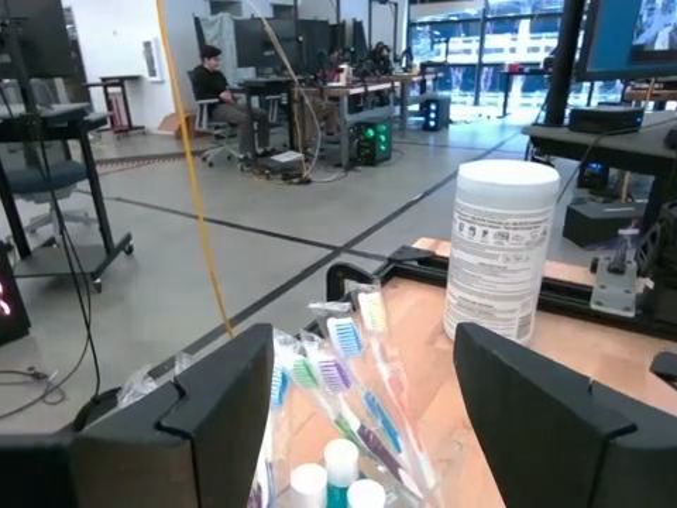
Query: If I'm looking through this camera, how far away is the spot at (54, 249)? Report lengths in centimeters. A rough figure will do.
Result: About 278 centimeters.
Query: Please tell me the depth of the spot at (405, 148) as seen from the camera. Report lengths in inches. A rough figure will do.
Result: 222 inches, roughly.
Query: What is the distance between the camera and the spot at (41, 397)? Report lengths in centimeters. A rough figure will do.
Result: Roughly 172 centimeters from the viewpoint.
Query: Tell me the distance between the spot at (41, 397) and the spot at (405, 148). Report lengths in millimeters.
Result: My estimate is 4758 millimeters.
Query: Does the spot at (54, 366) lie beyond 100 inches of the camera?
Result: no
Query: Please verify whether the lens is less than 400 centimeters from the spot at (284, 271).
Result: yes
